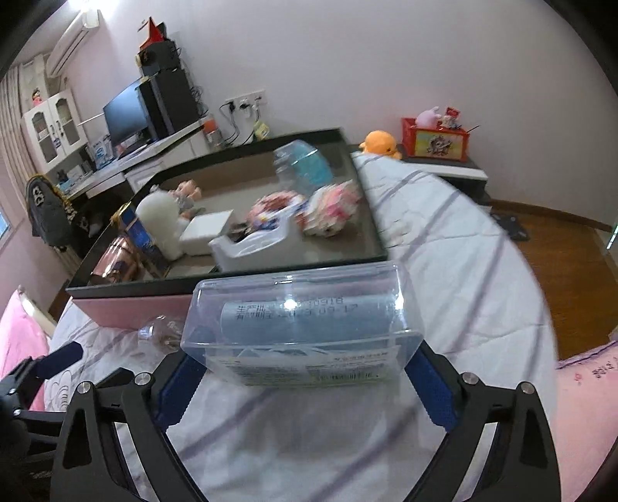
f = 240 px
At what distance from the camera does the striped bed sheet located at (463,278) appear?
14.8 cm
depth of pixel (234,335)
8.1 cm
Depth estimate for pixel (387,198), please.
22.9 cm
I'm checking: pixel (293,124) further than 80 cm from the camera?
yes
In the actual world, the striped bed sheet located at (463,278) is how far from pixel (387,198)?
11.7 cm
